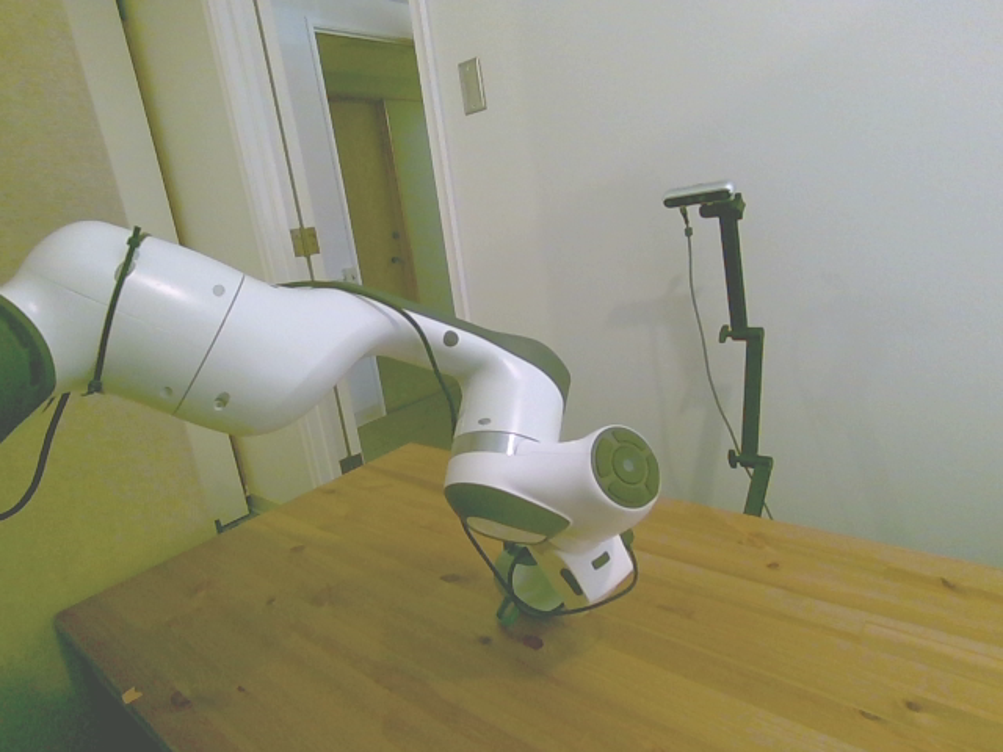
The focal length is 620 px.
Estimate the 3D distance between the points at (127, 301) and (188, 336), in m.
0.037
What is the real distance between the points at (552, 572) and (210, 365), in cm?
43.5
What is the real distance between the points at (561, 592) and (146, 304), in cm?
50.1
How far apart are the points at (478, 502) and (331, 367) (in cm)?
16.2
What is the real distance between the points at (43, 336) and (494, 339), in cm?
32.5
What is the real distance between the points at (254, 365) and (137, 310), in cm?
7.2
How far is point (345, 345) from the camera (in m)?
0.443
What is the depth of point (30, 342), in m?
0.324
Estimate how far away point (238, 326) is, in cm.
38.7
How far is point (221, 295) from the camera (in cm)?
38.7
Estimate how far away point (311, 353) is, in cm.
41.7
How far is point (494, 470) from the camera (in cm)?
49.8
